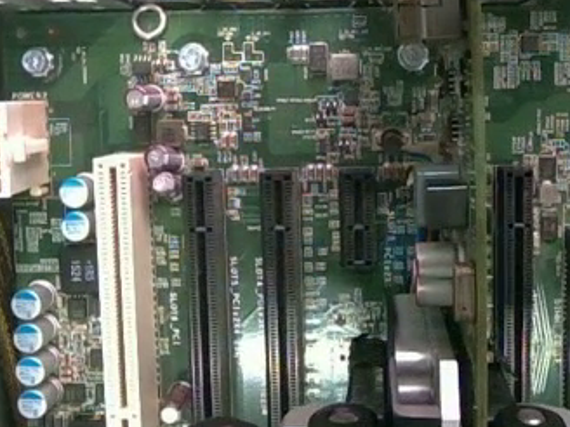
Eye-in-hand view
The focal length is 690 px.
1. how far away is the spot at 125,387 from the camera in this shot
Use millimetres. Number only.
189
2. Using depth, how far is the spot at 550,113 from the spot at 99,236 (millimetres)? Number only.
121
3. Based on this photo, what's the distance between the spot at 125,387 and the spot at 152,216 (millimetres)? Number only.
45
4. What's the range from the camera to the spot at 550,113 (millimetres)? Number only.
172
